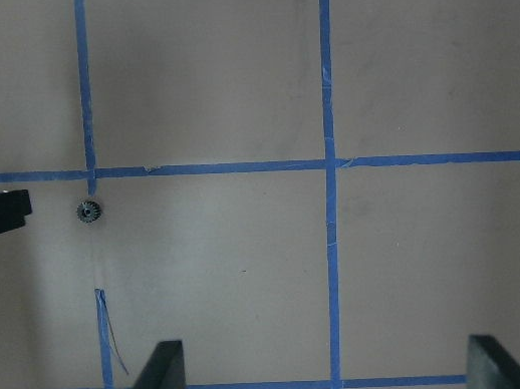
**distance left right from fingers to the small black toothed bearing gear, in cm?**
Left: 22.1 cm.

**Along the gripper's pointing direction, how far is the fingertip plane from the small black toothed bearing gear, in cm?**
Approx. 32.1 cm.

